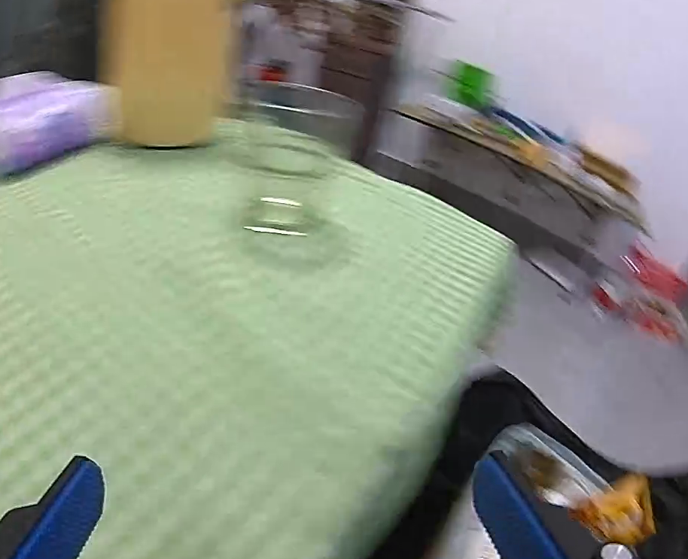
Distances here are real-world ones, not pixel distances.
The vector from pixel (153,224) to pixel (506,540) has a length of 0.322 metres.
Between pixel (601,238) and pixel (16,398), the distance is 2.378 metres.
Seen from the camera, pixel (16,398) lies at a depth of 0.181 metres.
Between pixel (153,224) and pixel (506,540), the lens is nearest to pixel (506,540).
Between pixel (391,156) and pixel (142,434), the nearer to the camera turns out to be pixel (142,434).
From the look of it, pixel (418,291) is 0.336 metres from the camera.
